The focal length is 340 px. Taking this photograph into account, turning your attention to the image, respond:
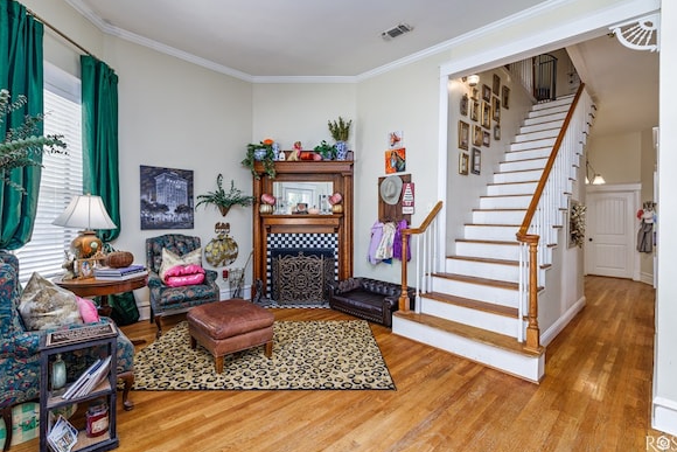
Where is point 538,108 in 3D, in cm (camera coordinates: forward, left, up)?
(598, -356, 210)

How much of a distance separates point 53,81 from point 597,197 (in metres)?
9.74

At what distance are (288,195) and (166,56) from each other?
7.62ft

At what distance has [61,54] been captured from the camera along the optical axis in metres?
3.06

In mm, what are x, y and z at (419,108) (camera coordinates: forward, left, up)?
(4247, -1029, 1498)

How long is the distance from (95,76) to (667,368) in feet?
17.0

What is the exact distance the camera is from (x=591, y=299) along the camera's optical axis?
536 centimetres

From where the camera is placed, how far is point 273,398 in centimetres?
236

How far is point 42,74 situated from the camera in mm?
2619

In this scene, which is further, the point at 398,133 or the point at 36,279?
the point at 398,133

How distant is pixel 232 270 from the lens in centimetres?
469

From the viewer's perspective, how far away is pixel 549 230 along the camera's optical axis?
3.62 m

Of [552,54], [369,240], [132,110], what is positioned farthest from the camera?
[552,54]

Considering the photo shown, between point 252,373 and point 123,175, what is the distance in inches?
106

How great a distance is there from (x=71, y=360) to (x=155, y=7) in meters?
3.21

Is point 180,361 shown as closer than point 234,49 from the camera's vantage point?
Yes

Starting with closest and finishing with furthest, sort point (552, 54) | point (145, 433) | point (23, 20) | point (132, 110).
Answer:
point (145, 433) → point (23, 20) → point (132, 110) → point (552, 54)

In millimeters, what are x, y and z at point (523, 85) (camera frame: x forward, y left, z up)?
(5780, -3186, 2416)

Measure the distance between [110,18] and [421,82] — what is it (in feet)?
11.6

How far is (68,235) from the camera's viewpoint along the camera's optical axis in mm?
3236

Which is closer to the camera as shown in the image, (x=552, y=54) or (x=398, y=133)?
(x=398, y=133)

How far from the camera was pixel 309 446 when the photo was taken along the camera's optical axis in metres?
1.89

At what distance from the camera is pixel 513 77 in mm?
5339
